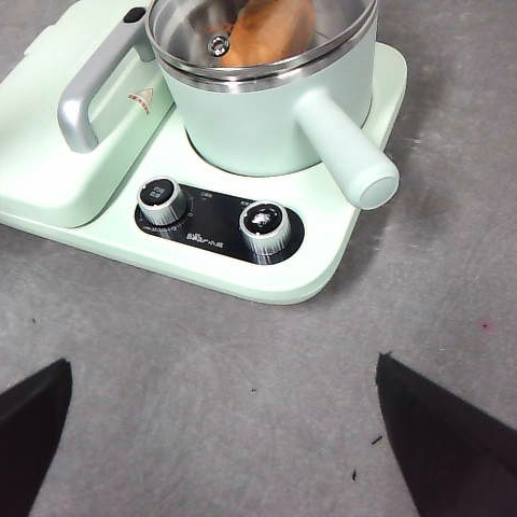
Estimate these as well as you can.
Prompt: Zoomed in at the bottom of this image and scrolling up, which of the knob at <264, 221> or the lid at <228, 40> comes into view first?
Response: the knob

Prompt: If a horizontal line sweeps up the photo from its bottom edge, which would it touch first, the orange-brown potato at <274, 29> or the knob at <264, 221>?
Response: the knob

